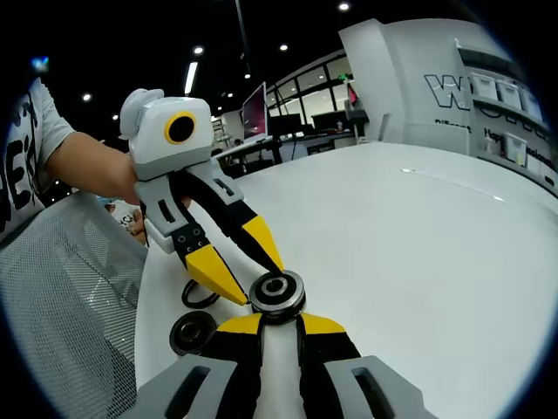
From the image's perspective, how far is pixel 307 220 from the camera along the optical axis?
25.5cm

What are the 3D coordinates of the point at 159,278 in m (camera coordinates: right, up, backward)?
(-0.160, -0.074, -0.195)

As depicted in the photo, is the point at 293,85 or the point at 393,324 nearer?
the point at 393,324

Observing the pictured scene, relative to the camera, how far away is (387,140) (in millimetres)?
1704

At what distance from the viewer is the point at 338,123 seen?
7.395 feet

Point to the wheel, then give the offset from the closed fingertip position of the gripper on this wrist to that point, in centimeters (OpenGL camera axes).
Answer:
(276, 292), offset (-0.7, 1.2, 0.2)

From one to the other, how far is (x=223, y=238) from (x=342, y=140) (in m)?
2.212

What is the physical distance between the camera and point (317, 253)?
18.8 centimetres

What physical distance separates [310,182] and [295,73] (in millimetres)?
4103

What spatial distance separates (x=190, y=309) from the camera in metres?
0.146

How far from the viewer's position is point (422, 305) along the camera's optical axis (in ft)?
0.324

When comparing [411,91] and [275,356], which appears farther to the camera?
[411,91]

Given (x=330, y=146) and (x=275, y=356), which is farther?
(x=330, y=146)

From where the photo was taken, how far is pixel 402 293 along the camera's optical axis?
0.381ft

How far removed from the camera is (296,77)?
315.1cm

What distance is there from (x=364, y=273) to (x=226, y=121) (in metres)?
4.937

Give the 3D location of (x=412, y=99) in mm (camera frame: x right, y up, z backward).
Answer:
(1401, 1304, -1253)

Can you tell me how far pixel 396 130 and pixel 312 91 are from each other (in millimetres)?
2351
